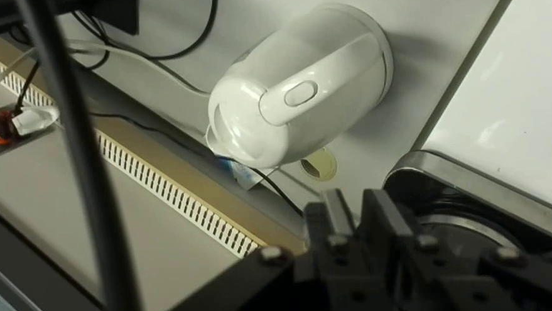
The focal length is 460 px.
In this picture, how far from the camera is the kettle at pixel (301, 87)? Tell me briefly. The kettle at pixel (301, 87) sits about 43.4 cm away.
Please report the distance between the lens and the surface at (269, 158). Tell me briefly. 48.9 cm from the camera.
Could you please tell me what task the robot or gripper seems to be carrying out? Possibly reaching for the kettle
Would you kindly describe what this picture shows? A tilted view shows a white electric kettle on a pale surface, with several cables, a slotted strip along one side and dark gripper fingers at the bottom edge.
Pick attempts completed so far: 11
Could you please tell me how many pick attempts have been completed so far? 11 pick attempts
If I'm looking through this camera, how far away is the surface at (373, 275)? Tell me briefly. I'd say 10.9 cm.
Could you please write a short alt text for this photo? A white electric kettle seen from above a dark gripper, with cables nearby.
